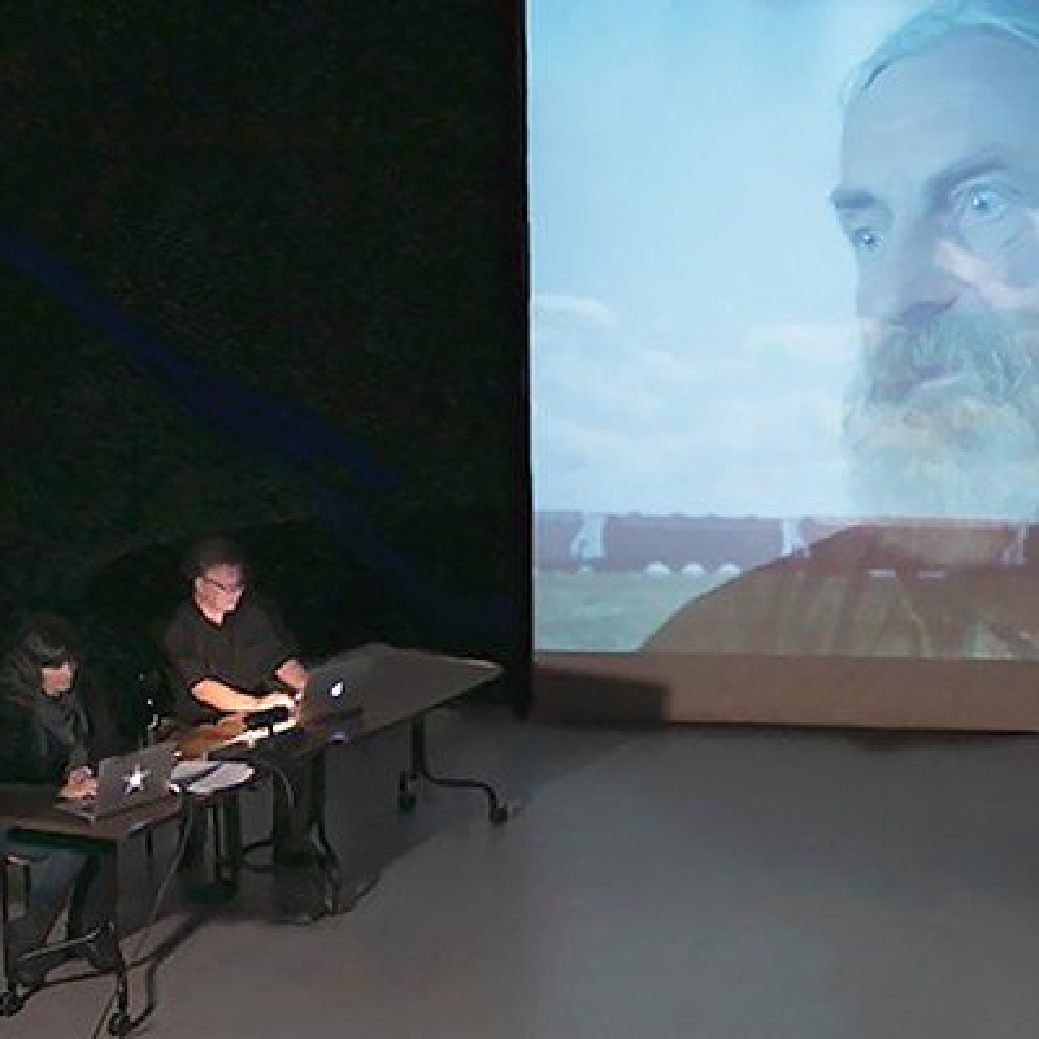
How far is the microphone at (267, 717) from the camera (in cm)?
478.9
